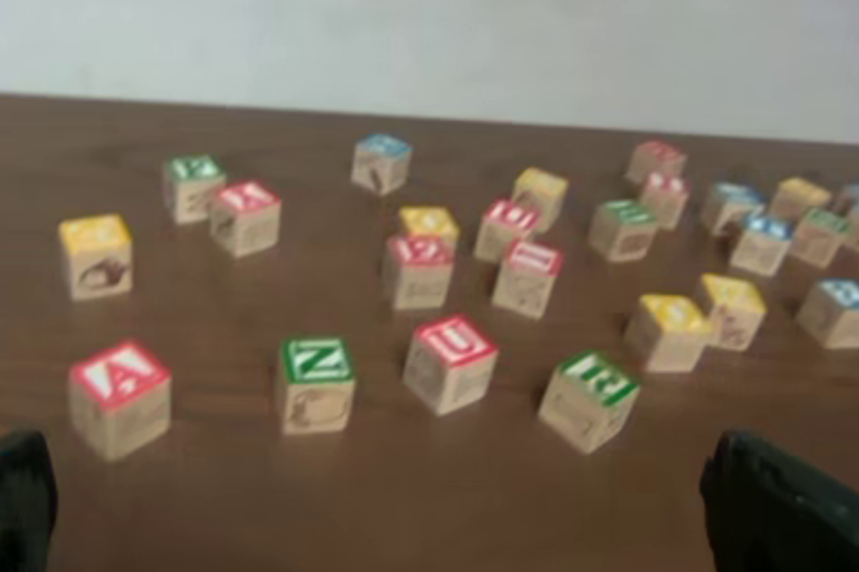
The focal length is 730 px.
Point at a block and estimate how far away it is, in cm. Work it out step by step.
Location: (117, 385)
Edge pixels: (72, 424), (168, 376)
Span in pixels = √((168 − 72)² + (424 − 376)²) = 107 px
Physical span ≈ 4.5 cm
Depth = focal length × physical span / span in pixels = 730 × 4.5 / 107 = 30.7 cm
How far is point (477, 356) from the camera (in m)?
0.336
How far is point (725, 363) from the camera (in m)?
0.409
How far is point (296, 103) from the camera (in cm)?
62.7
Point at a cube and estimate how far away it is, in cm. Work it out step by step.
Location: (589, 396)
Edge pixels: (561, 435), (614, 365)
Span in pixels = √((614 − 561)² + (435 − 365)²) = 88 px
Physical span ≈ 4.1 cm
Depth = focal length × physical span / span in pixels = 730 × 4.1 / 88 = 34.0 cm
